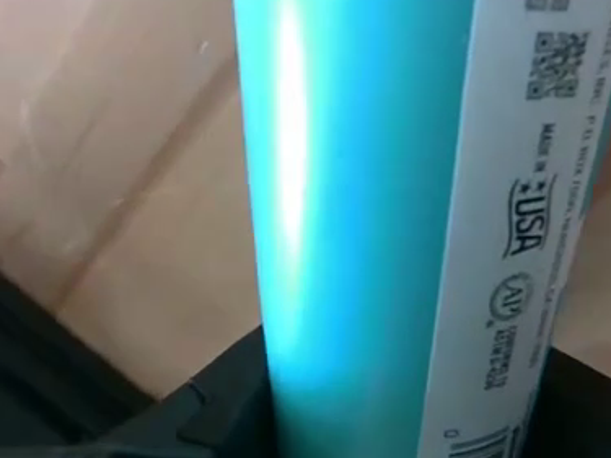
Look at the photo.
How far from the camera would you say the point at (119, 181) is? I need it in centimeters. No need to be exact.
14

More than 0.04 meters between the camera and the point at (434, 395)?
Yep

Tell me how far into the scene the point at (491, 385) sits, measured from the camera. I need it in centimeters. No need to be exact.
6

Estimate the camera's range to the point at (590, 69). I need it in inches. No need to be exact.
2

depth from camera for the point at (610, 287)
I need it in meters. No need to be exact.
0.11

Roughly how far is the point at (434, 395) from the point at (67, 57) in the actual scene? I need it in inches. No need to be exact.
4

